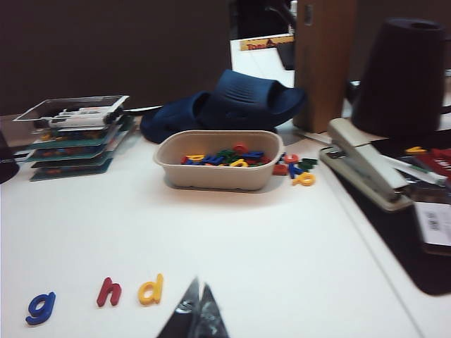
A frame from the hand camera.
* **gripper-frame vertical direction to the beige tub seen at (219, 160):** down
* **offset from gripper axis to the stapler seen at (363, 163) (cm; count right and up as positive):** 17.8, -13.2
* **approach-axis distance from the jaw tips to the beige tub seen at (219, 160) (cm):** 37.7
